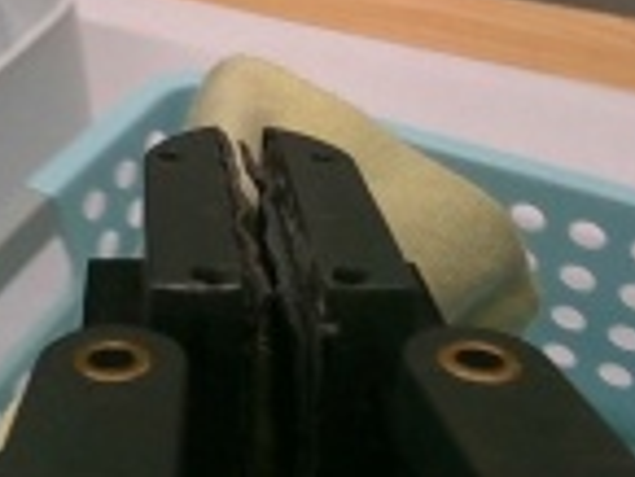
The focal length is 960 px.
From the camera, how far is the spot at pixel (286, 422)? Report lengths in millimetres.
Roughly 86 mm.
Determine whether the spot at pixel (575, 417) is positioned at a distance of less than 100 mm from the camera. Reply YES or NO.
YES.
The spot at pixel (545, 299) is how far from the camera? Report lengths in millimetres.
Roughly 278 mm.
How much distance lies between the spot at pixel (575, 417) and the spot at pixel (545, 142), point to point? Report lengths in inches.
Roughly 13.1 in.
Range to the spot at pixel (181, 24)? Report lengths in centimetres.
Roughly 45.9 cm.
